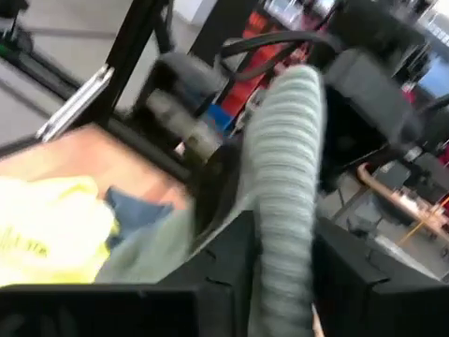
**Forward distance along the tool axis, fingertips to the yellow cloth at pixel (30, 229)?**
15.1 cm

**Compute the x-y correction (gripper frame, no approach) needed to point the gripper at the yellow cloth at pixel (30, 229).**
Left: 21.9 cm, down: 9.8 cm

